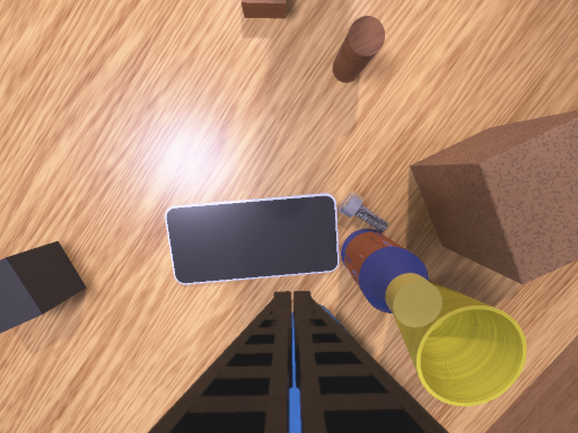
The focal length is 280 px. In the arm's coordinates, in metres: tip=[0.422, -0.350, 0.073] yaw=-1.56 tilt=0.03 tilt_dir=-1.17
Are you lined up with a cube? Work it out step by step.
Cube: pixel (35, 283)
Spot straight below the gripper: (285, 223)
Error right in the image: about -0.205 m
Error up in the image: about -0.039 m
Image right, in the arm's axes = (cos(yaw), sin(yaw)) = (cos(-1.56), sin(-1.56)) = (0.011, -1.000)
Image up, in the arm's axes = (-sin(yaw), cos(yaw)) = (1.000, 0.011)
Move = error right * image right + error up * image up = -0.205 * (0.011, -1.000) + (-0.039) * (1.000, 0.011) = (-0.041, 0.205) m
Goal = tip + move = (0.422, -0.350) + (-0.041, 0.205) = (0.381, -0.145) m
Distance to move = sqrt((-0.041)^2 + 0.205^2) = 0.209 m
Lined up (within 0.02 m)? 0.209 >= 0.02, so no
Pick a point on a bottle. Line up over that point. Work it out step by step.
Bottle: pixel (391, 277)
Spot straight below the gripper: (285, 223)
Error right in the image: about 0.067 m
Error up in the image: about -0.022 m
Image right, in the arm's axes = (cos(yaw), sin(yaw)) = (cos(-1.56), sin(-1.56)) = (0.011, -1.000)
Image up, in the arm's axes = (-sin(yaw), cos(yaw)) = (1.000, 0.011)
Move = error right * image right + error up * image up = 0.067 * (0.011, -1.000) + (-0.022) * (1.000, 0.011) = (-0.021, -0.067) m
Goal = tip + move = (0.422, -0.350) + (-0.021, -0.067) = (0.401, -0.417) m
Distance to move = sqrt((-0.021)^2 + (-0.067)^2) = 0.070 m
Lined up before moving (within 0.02 m)? 0.070 >= 0.02, so no
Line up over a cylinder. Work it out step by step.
Cylinder: pixel (358, 47)
Spot straight below the gripper: (285, 223)
Error right in the image: about 0.051 m
Error up in the image: about 0.129 m
Image right, in the arm's axes = (cos(yaw), sin(yaw)) = (cos(-1.56), sin(-1.56)) = (0.011, -1.000)
Image up, in the arm's axes = (-sin(yaw), cos(yaw)) = (1.000, 0.011)
Move = error right * image right + error up * image up = 0.051 * (0.011, -1.000) + 0.129 * (1.000, 0.011) = (0.130, -0.050) m
Goal = tip + move = (0.422, -0.350) + (0.130, -0.050) = (0.552, -0.400) m
Distance to move = sqrt(0.130^2 + (-0.050)^2) = 0.139 m
Lined up before moving (within 0.02 m)? 0.139 >= 0.02, so no
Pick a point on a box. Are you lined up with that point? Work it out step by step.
Box: pixel (508, 196)
Spot straight below the gripper: (285, 223)
Error right in the image: about 0.136 m
Error up in the image: about 0.030 m
Image right, in the arm's axes = (cos(yaw), sin(yaw)) = (cos(-1.56), sin(-1.56)) = (0.011, -1.000)
Image up, in the arm's axes = (-sin(yaw), cos(yaw)) = (1.000, 0.011)
Move = error right * image right + error up * image up = 0.136 * (0.011, -1.000) + 0.030 * (1.000, 0.011) = (0.031, -0.136) m
Goal = tip + move = (0.422, -0.350) + (0.031, -0.136) = (0.453, -0.486) m
Distance to move = sqrt(0.031^2 + (-0.136)^2) = 0.139 m
Lined up (within 0.02 m)? 0.139 >= 0.02, so no
